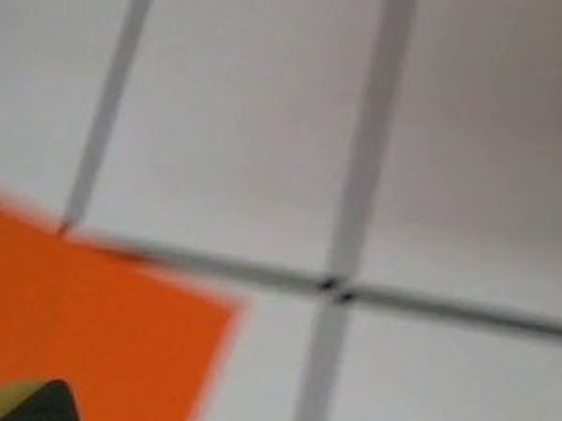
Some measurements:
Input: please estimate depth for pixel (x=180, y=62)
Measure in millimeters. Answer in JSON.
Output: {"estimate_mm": 253}
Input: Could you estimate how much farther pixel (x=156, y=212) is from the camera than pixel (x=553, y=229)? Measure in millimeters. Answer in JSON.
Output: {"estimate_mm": 60}
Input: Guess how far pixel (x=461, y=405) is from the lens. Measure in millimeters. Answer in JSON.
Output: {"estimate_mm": 185}
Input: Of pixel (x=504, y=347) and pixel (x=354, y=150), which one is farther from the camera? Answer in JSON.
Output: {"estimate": "pixel (x=354, y=150)"}
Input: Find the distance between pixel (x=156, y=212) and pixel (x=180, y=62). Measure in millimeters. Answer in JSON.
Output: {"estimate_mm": 51}
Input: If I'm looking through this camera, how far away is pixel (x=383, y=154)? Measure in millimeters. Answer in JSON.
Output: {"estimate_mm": 210}
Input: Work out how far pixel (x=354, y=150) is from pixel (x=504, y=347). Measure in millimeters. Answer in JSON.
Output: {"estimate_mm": 70}
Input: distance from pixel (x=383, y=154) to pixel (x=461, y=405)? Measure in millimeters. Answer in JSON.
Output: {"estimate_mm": 71}
